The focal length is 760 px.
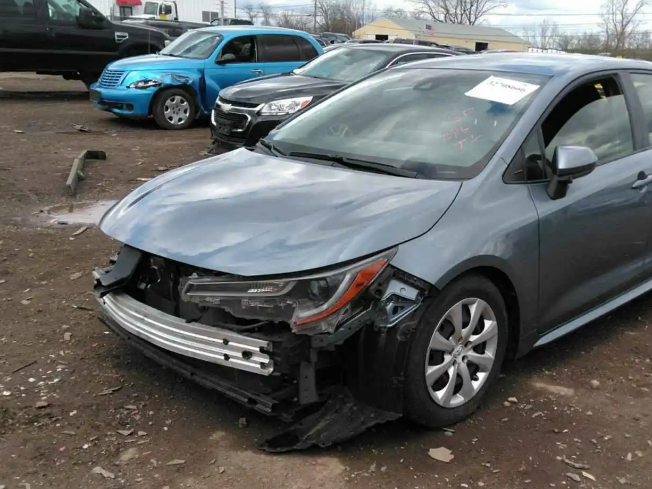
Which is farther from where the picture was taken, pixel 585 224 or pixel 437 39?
pixel 437 39

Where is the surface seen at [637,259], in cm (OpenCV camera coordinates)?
(190, 9, 454)

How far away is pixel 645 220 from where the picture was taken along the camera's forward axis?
178 inches

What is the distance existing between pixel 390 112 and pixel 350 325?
172cm

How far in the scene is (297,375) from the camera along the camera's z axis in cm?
319

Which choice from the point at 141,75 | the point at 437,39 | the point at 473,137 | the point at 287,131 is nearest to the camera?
the point at 473,137

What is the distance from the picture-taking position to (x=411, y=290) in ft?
10.5

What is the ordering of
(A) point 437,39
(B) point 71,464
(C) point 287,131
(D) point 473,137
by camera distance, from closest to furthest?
(B) point 71,464
(D) point 473,137
(C) point 287,131
(A) point 437,39

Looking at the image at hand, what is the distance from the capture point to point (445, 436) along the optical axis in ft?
11.3

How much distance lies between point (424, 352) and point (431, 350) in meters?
0.09

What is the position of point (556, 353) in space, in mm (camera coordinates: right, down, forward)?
(1363, 647, 4411)

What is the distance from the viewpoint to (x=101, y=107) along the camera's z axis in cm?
1285

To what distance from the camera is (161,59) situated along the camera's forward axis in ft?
42.4

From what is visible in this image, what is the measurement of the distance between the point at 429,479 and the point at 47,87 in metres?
18.4

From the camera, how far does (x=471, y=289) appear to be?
11.2 ft

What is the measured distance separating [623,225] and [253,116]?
5915mm

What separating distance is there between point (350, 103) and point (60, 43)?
41.0 ft

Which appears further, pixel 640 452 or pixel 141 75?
pixel 141 75

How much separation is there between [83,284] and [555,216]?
3.25m

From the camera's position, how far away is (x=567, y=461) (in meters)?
3.28

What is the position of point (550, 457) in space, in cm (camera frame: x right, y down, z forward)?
(100, 95, 330)

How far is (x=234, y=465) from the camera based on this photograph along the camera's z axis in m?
3.20

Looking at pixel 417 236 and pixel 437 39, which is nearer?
pixel 417 236
